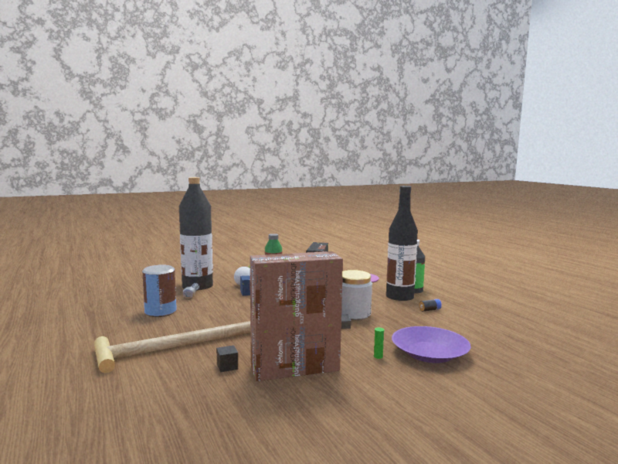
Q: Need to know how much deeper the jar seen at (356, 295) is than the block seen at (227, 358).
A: 24.0 cm
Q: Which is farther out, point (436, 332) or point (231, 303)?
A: Point (231, 303)
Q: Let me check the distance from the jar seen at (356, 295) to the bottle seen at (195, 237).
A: 48.3 cm
